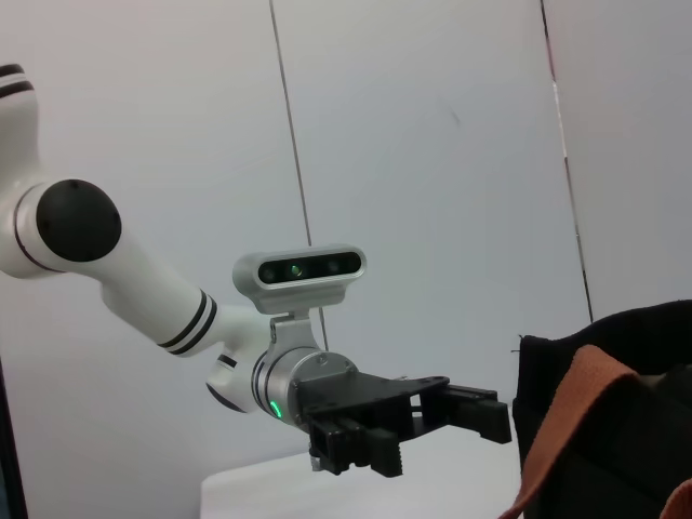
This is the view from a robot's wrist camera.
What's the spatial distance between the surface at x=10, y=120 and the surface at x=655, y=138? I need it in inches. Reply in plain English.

Best guess: 27.2 inches.

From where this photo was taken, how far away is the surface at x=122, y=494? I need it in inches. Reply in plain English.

32.0 inches.

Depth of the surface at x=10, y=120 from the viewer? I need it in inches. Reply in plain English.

Looks like 18.4 inches.

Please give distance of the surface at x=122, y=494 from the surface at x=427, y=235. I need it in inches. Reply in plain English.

About 20.3 inches apart.

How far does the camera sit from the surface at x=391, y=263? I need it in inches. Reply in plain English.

35.5 inches, roughly.

